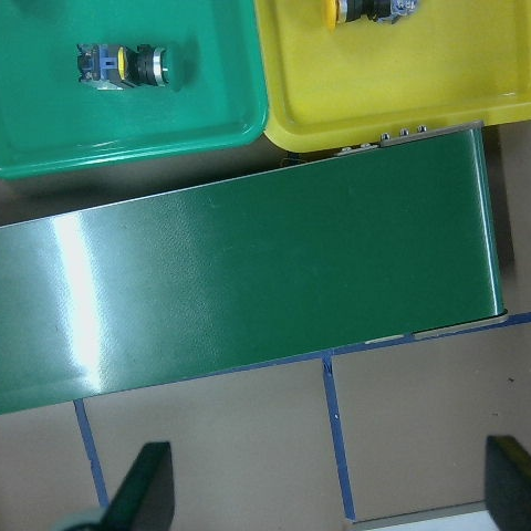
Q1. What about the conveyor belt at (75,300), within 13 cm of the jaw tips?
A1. no

